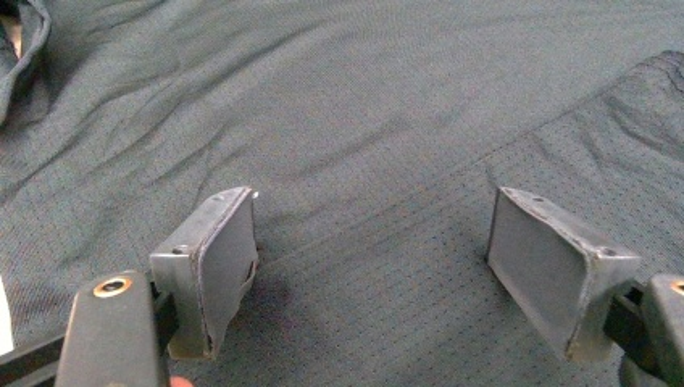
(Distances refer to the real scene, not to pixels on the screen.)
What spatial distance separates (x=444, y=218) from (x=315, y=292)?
0.189ft

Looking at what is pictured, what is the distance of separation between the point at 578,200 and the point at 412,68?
93mm

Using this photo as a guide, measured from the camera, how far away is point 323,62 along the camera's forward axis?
17.1 centimetres

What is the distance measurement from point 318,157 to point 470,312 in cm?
8.4

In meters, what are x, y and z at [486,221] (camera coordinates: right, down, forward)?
(0.056, 0.011, 0.134)

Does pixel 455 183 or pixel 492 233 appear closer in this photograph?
pixel 492 233

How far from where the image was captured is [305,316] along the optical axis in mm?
122

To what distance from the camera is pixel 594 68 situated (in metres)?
0.17

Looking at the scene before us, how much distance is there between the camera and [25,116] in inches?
6.12

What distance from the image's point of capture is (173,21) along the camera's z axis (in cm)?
18.2

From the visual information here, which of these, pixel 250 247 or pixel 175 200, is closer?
pixel 250 247

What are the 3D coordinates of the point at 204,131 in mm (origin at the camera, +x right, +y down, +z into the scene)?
(-62, -28, 158)

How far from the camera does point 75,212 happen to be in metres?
0.14

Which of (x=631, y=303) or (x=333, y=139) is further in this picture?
(x=333, y=139)

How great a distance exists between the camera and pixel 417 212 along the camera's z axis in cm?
13.9

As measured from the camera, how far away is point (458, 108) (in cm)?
16.1

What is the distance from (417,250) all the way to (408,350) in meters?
0.04

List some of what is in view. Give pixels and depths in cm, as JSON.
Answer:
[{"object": "shirt", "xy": [363, 121], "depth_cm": 15.8}]
